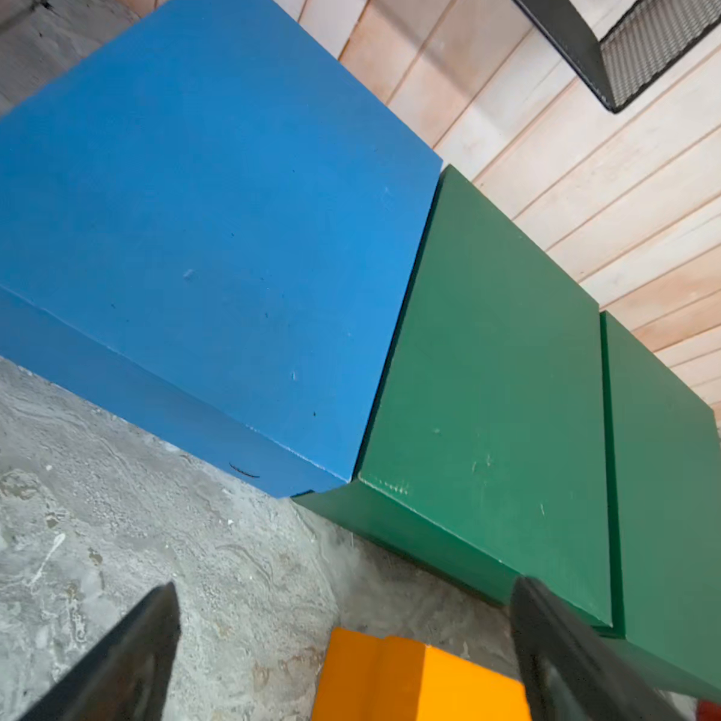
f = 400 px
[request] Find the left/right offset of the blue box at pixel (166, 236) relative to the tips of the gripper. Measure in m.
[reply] 0.10 meters left
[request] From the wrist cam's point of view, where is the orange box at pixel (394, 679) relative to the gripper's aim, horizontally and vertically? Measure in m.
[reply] 0.03 meters right, 0.17 meters down
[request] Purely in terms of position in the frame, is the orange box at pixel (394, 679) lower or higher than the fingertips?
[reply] lower
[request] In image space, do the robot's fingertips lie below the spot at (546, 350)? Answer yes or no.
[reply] yes
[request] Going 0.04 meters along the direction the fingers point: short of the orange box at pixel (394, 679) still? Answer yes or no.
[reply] yes
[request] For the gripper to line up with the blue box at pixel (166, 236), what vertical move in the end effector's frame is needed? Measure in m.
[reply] 0.05 meters up
